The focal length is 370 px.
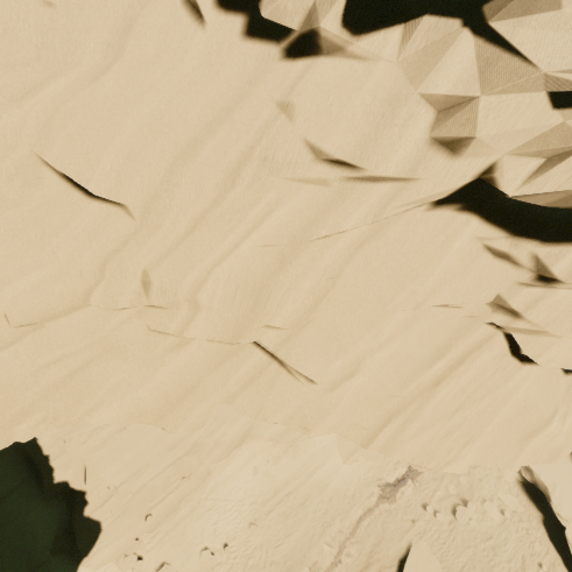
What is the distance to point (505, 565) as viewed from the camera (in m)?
20.8

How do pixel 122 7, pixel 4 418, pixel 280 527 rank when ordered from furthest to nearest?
pixel 280 527 → pixel 4 418 → pixel 122 7

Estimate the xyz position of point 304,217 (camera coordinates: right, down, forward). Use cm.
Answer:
(31, -121, 640)

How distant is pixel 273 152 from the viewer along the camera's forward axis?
6.15m

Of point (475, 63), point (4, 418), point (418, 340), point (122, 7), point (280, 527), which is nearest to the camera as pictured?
point (475, 63)

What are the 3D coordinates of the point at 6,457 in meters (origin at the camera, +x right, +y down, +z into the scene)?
(-15.16, 9.17, 20.45)

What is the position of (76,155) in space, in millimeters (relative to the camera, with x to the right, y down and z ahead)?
(-3829, -2393, 6498)

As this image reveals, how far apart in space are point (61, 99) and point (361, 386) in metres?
8.20

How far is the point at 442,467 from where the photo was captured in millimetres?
9637

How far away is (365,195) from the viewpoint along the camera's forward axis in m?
6.22

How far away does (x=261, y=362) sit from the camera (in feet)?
26.9

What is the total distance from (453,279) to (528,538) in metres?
22.0

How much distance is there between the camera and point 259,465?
895 inches

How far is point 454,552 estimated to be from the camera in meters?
21.1

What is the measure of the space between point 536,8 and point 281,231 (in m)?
4.38

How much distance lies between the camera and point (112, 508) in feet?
64.3

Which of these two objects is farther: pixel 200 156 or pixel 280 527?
pixel 280 527

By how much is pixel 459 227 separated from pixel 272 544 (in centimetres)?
2084

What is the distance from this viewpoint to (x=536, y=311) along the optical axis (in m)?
8.97

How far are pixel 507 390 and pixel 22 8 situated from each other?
44.1 feet

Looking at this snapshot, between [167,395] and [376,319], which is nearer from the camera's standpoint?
[167,395]

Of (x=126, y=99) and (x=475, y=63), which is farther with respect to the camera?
(x=126, y=99)

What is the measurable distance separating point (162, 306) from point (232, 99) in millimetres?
4072
